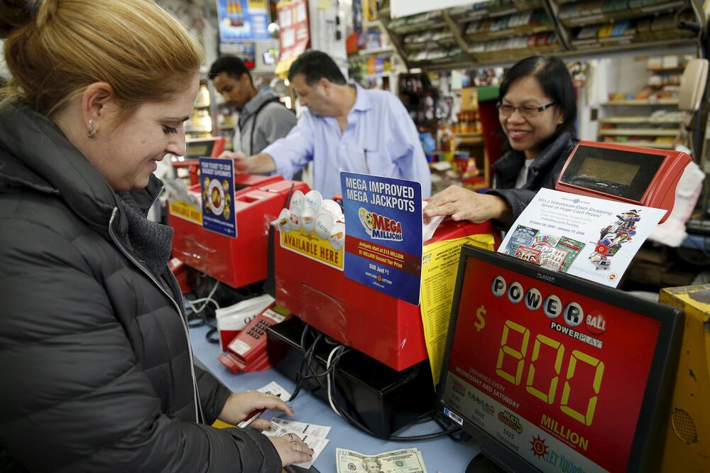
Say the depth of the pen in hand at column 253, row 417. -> 1.124 m.
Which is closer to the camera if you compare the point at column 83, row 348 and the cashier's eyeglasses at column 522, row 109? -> The point at column 83, row 348.
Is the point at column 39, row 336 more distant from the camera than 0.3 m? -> Yes.
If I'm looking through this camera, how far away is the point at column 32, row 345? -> 0.717 m.
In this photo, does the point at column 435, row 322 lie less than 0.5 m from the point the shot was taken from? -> No.
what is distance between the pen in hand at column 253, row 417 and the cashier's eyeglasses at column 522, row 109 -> 0.943 m.
